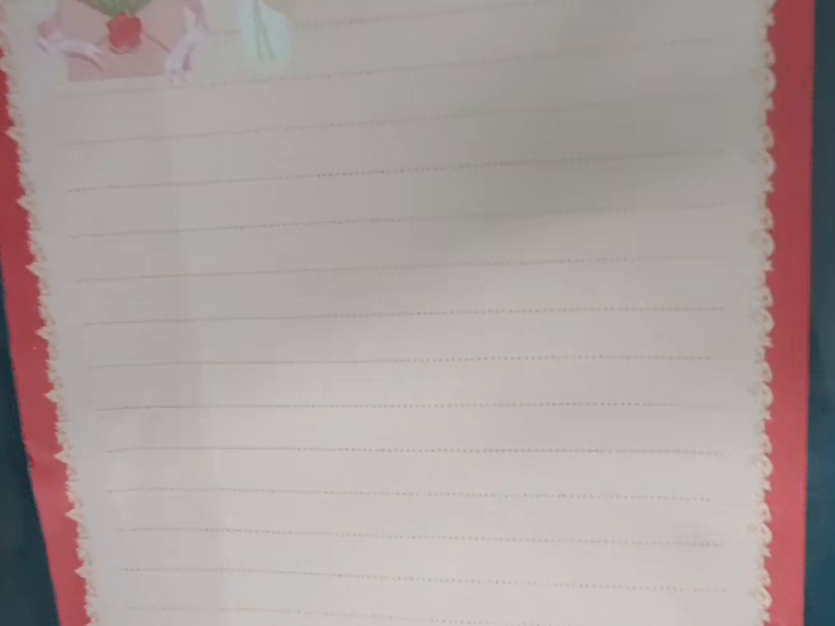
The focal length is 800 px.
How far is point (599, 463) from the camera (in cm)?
16.2
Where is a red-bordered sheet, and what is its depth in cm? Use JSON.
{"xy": [392, 39], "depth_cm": 15.4}
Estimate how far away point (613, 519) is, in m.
0.163
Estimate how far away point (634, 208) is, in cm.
15.2
